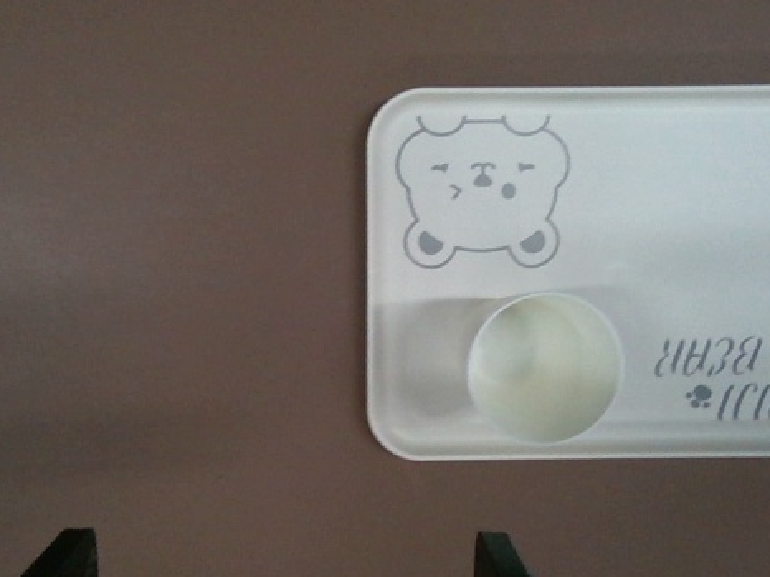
**How far away from the viewer does the tray at <717, 202> sit?**
around 383 mm

**how wide the cup at <546, 367> is?**
around 94 mm

**Q: distance between the tray at <717, 202> and the cup at <546, 367>?**
around 143 mm

